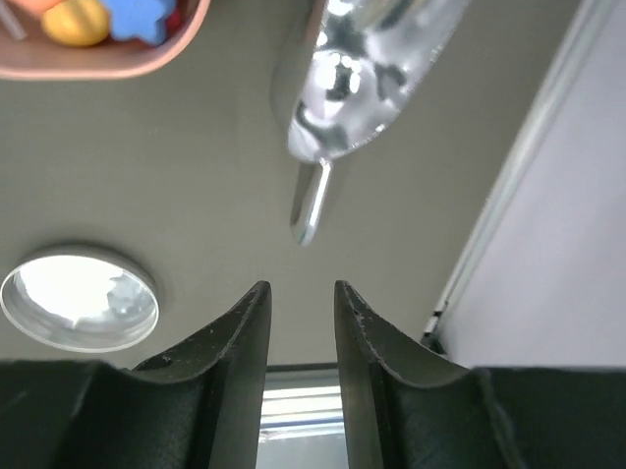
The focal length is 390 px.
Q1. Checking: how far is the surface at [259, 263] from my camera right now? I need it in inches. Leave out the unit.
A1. 9.9

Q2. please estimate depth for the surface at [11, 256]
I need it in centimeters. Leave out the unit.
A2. 21.8

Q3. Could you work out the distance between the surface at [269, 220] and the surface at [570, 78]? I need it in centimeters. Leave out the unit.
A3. 19.1

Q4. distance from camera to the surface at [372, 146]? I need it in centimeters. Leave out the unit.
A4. 21.1

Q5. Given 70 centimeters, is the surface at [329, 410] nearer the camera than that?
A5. Yes

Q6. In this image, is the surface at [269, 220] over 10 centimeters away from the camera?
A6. Yes

